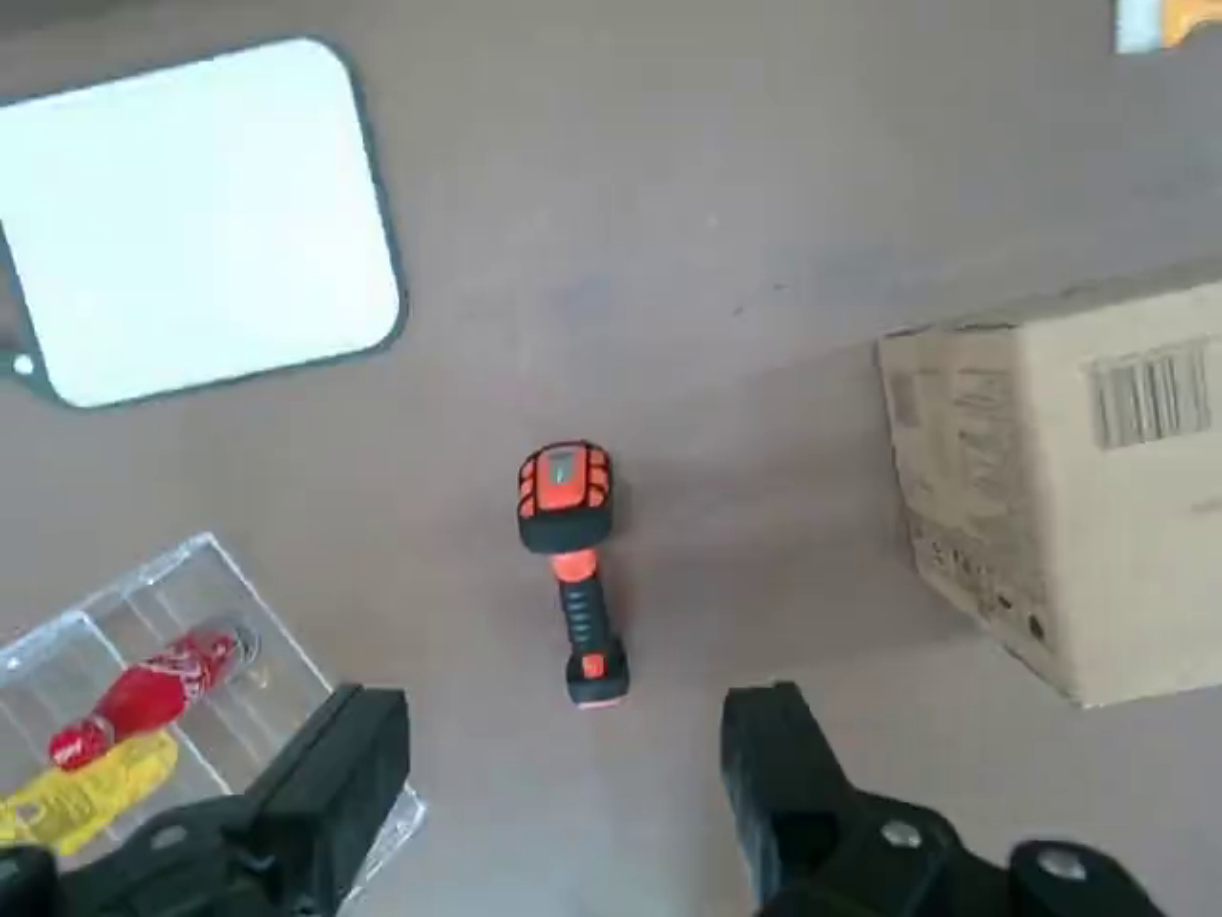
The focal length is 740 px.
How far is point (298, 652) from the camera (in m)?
0.640
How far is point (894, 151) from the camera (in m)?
0.558
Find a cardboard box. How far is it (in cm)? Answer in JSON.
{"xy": [1058, 421], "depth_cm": 35.7}
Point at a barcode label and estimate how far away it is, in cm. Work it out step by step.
Location: (1152, 396)
Edges: (1144, 355), (1161, 437)
Span in the image = √((1161 - 1144)² + (437 - 355)²) = 84 px
True span ≈ 4.1 cm
Distance from the camera = focal length × true span / span in the image = 740 × 4.1 / 84 = 36.1 cm
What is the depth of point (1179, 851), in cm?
63.9
